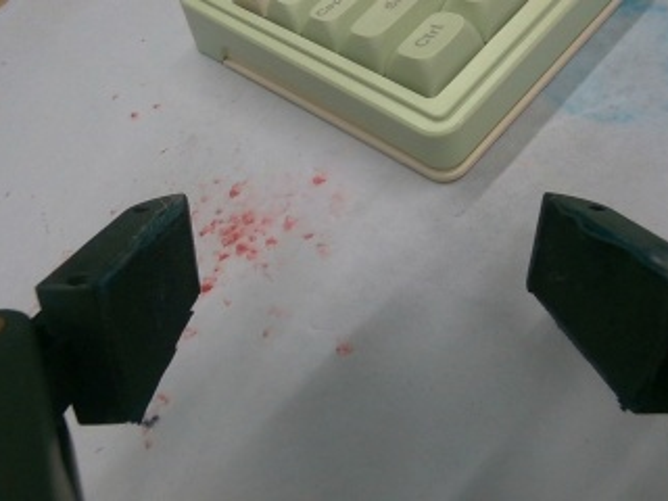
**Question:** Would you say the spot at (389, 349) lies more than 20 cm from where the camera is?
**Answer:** No

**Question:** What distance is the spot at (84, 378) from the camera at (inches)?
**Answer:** 2.8 in

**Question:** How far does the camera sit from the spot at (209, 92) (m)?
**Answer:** 0.193 m

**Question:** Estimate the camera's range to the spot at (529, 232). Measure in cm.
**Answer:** 11.7 cm

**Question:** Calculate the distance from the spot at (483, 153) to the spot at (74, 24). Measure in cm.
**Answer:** 27.0 cm

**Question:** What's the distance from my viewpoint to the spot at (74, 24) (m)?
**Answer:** 0.274 m

